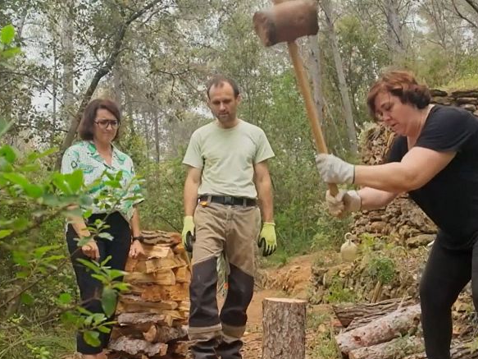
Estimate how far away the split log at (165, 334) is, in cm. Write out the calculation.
Opposite edges: (142, 333), (187, 333)
Actual size ≈ 36.0 cm
Apparent size = 187 - 142 = 45 px
Focal length ≈ 620 px
Depth = focal length * actual size / apparent size = 620 * 36.0 / 45 = 496.0 cm
